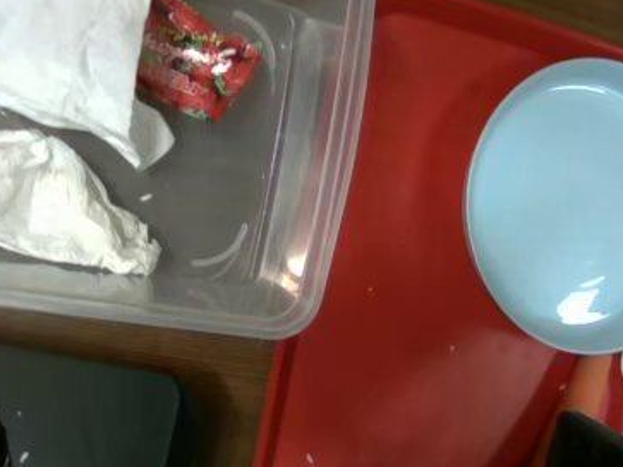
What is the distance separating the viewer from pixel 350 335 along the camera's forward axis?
0.337 m

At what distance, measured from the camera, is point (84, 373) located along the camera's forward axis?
0.974 ft

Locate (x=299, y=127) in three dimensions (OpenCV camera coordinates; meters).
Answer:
(-0.007, -0.060, 0.321)

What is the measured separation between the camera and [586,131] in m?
0.376

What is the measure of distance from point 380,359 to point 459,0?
22.4 cm

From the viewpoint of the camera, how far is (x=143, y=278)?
0.292 meters

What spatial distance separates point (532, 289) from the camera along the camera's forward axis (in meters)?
0.363

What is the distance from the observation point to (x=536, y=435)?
1.206 feet

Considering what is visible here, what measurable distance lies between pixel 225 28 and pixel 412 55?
0.116 meters

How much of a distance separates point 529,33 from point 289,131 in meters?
0.171

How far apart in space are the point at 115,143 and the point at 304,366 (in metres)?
0.165

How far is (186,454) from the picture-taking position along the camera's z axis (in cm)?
31.2

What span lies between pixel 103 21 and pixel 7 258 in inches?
5.00

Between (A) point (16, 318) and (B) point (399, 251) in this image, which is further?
(B) point (399, 251)

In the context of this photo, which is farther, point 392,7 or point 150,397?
point 392,7

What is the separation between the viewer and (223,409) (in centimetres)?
31.9

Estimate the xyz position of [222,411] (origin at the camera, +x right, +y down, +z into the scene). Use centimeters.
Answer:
(-5.2, 10.3, 31.9)

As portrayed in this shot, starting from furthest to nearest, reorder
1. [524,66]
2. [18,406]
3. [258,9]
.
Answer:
[524,66] > [258,9] > [18,406]

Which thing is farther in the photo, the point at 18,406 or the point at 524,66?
the point at 524,66

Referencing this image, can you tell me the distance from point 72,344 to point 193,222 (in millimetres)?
94

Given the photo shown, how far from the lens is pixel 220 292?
0.312m

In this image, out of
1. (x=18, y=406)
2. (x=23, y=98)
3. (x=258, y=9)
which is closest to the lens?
(x=23, y=98)

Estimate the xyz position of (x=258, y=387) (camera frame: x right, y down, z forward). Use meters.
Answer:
(-0.032, 0.090, 0.325)
